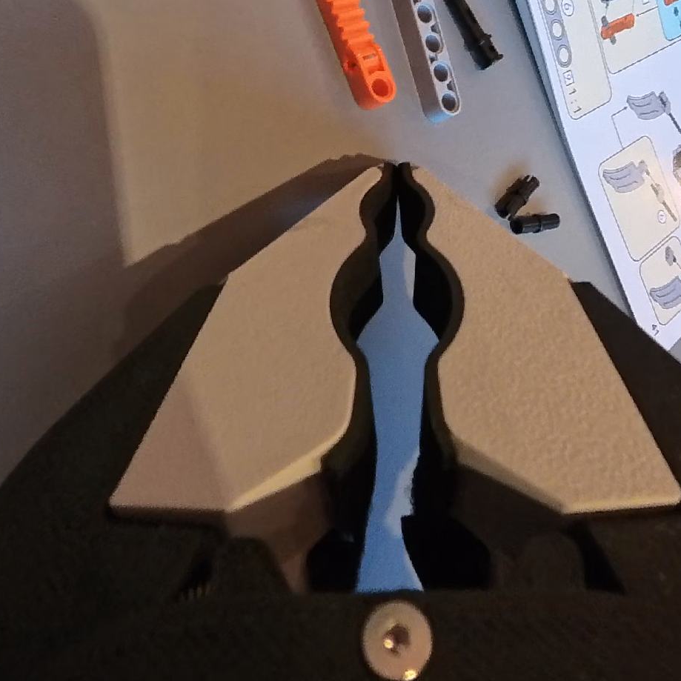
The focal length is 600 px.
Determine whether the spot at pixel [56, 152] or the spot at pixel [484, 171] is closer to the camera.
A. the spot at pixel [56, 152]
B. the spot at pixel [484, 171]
A.

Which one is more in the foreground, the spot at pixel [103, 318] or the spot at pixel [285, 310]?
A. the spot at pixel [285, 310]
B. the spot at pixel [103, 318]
A.

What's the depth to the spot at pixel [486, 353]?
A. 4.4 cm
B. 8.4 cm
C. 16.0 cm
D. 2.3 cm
B.

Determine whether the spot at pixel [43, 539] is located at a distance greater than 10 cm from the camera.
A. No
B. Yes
A.

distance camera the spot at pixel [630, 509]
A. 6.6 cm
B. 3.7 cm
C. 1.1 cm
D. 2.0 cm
A.

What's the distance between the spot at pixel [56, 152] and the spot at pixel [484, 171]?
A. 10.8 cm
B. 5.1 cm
A.

